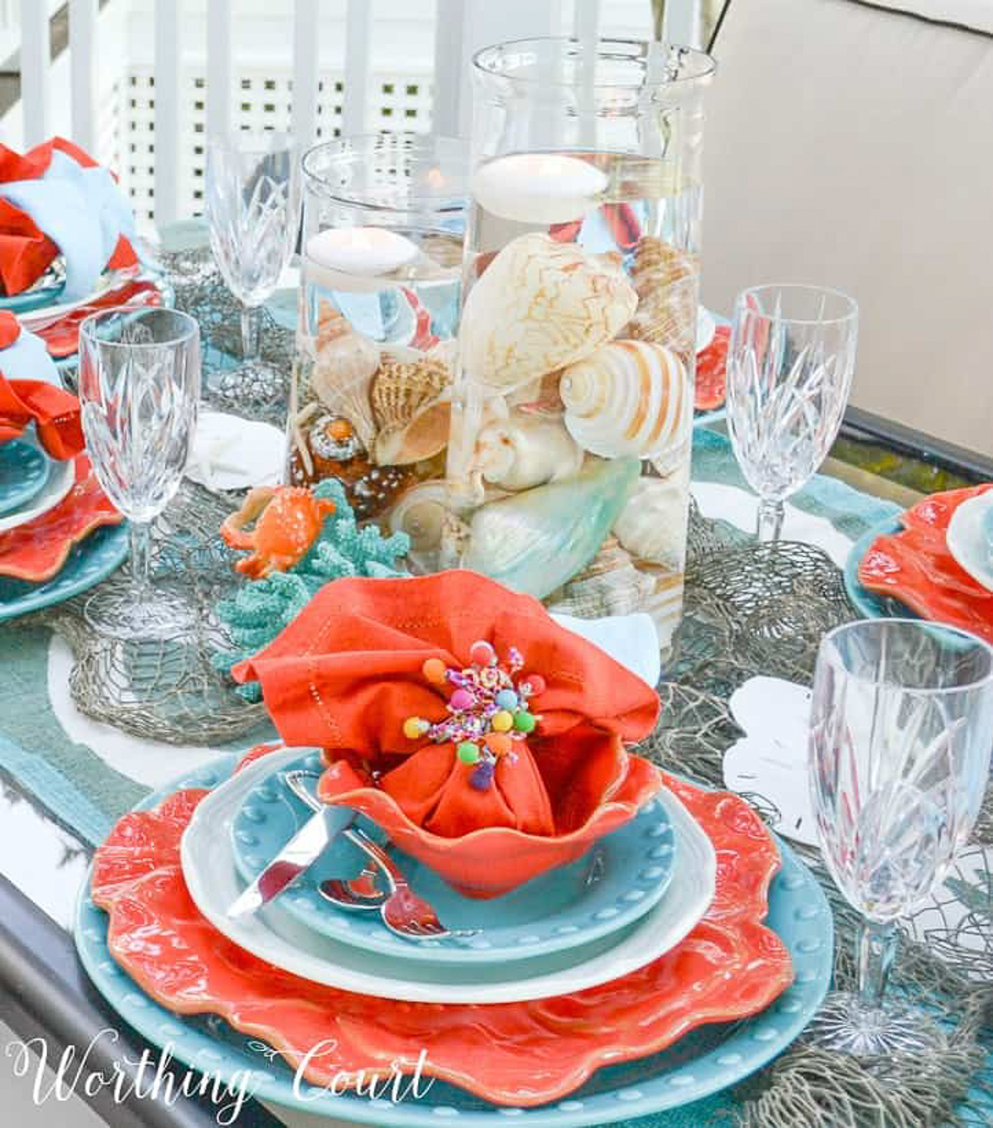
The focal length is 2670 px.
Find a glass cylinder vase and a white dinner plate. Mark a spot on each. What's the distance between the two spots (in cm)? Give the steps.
Glass cylinder vase: pixel (578, 324), depth ≈ 150.1 cm
White dinner plate: pixel (419, 973), depth ≈ 128.5 cm
Difference in the image plane ≈ 34.3 cm
Depth difference = 150.1 − 128.5 = 21.6 cm
Total distance = √(difference in the image plane² + depth difference²) = √(34.3² + 21.6²) = 40.5 cm
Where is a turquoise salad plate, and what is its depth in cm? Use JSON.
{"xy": [496, 920], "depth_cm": 132.4}
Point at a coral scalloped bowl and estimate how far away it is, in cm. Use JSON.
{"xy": [510, 845], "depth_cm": 127.6}
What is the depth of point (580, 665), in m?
1.341
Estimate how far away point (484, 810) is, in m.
1.299
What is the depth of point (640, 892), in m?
1.315
